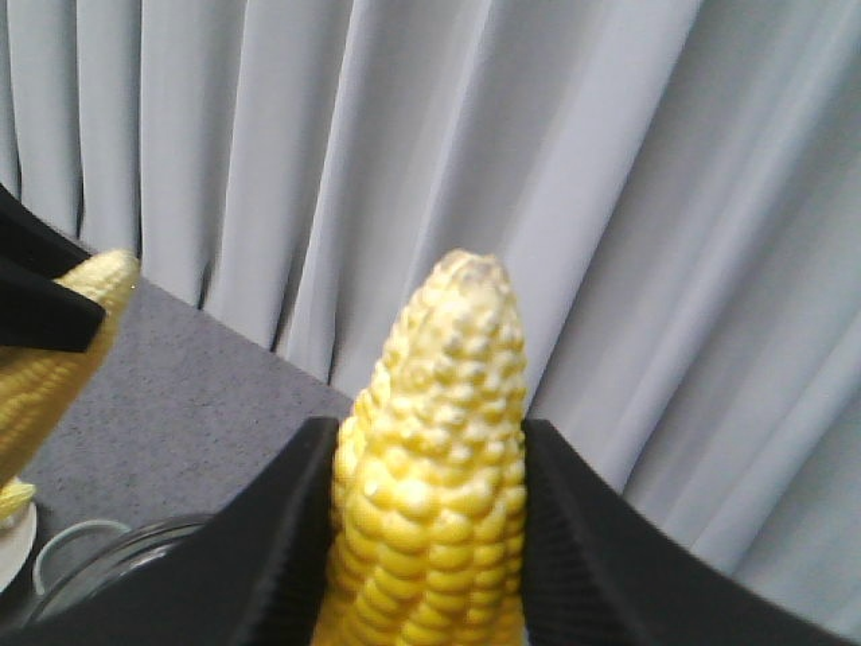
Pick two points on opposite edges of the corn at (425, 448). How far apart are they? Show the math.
Real size ≈ 3.0 cm
Opposite edges: (338, 447), (522, 450)
Size in the image = √((522 − 338)² + (450 − 447)²) = 184 px
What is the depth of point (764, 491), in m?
0.61
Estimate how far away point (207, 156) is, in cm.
79.9
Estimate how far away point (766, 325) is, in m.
0.59
